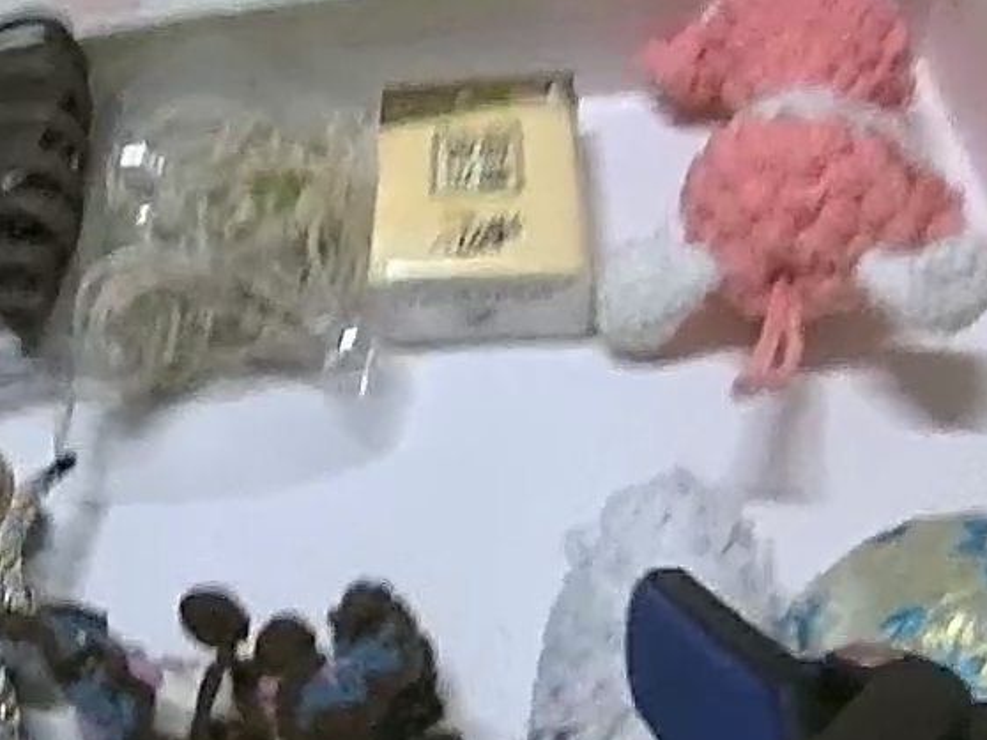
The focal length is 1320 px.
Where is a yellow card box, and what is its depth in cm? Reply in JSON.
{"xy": [482, 174], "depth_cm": 33.3}
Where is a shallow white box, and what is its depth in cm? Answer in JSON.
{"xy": [443, 485], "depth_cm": 30.7}
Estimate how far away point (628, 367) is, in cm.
31.8
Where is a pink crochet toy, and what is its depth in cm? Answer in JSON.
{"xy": [816, 206], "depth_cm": 28.7}
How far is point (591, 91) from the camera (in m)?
0.377
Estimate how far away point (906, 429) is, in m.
0.295
